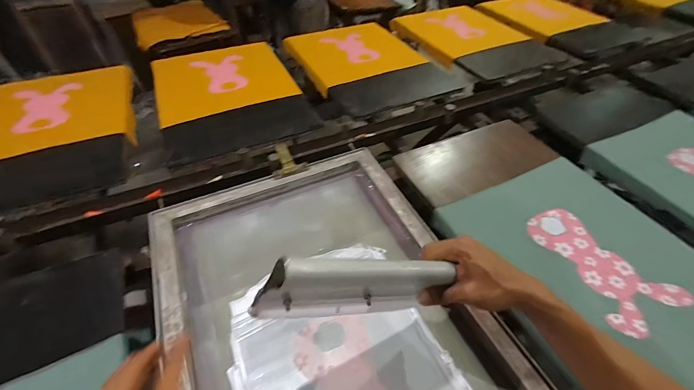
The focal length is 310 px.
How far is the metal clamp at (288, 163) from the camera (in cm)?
68.5
